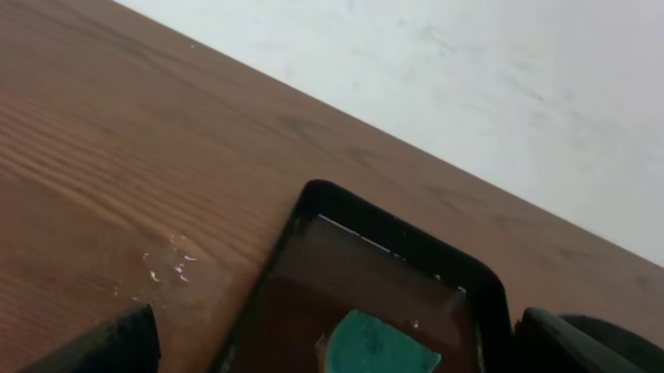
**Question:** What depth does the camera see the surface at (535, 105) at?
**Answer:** 22.6 inches

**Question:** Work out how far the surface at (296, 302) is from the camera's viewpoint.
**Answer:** 12.0 inches

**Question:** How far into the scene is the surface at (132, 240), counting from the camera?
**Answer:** 11.5 inches

